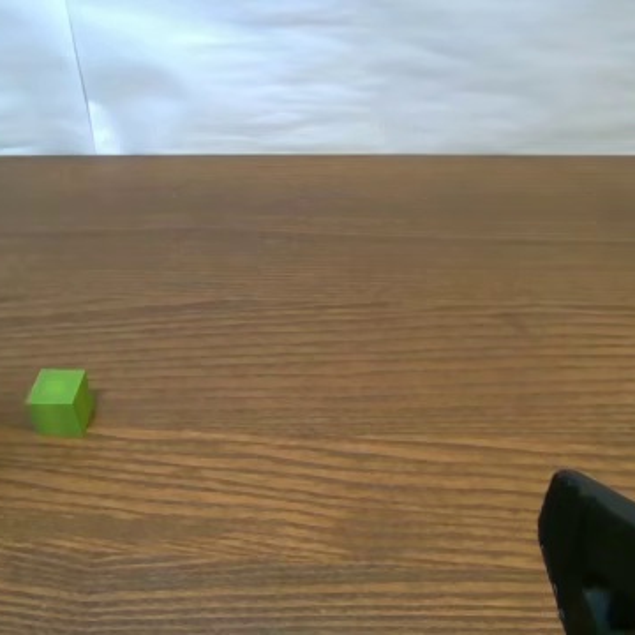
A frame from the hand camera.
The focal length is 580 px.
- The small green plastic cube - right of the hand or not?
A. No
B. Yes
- A
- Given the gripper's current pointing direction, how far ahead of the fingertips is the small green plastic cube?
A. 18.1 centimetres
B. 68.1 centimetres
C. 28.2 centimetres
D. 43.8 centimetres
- A
